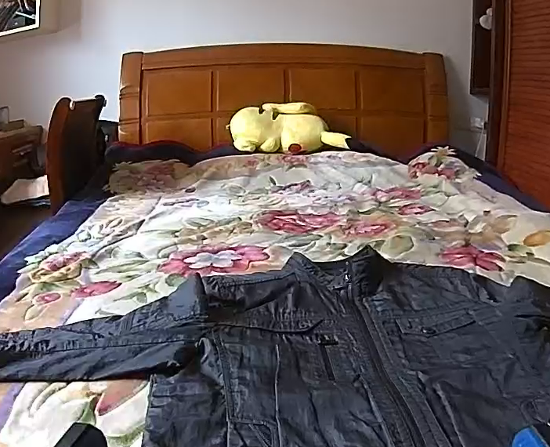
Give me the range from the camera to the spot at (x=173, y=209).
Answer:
about 128 centimeters
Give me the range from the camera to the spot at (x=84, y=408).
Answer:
about 47 centimeters
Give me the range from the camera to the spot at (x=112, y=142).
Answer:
about 184 centimeters
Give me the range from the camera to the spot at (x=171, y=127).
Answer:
about 197 centimeters
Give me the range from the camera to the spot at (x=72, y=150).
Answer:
about 142 centimeters
